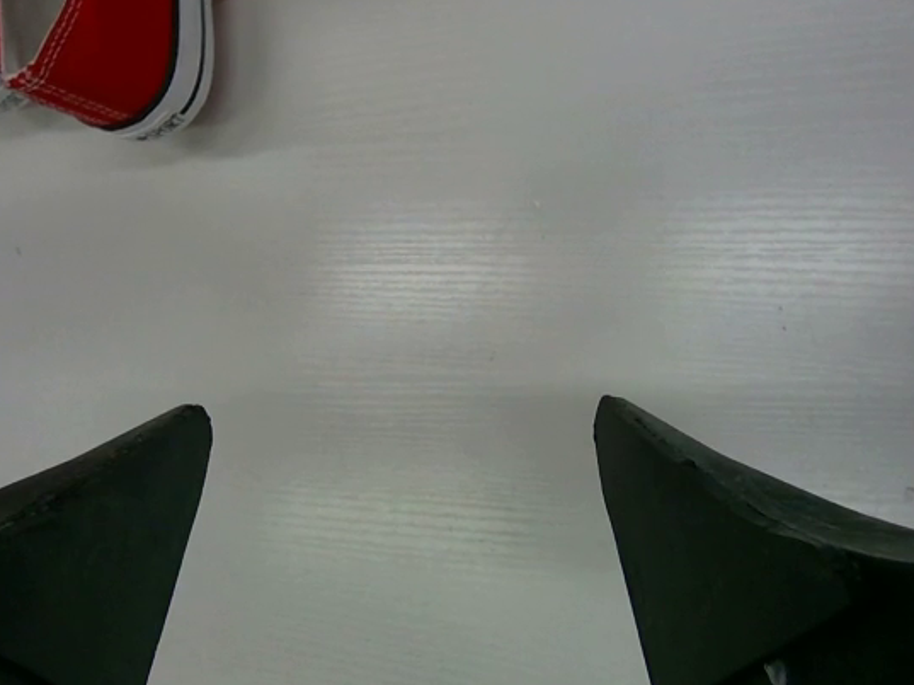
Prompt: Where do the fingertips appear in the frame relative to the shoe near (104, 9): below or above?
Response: below

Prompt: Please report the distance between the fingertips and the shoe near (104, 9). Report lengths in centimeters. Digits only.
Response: 20

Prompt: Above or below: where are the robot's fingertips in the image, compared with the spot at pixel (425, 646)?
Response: above

